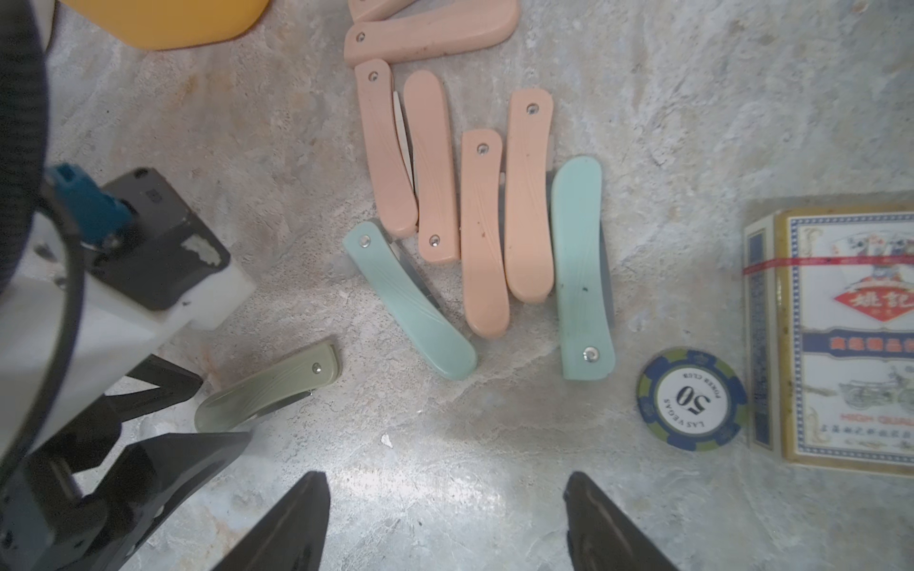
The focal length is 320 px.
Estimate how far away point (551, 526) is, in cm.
14.8
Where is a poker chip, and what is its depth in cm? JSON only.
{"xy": [693, 403], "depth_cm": 13.6}
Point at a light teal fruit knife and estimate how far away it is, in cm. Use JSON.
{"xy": [449, 353], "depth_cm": 15.9}
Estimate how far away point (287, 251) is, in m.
0.20
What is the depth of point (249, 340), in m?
0.20
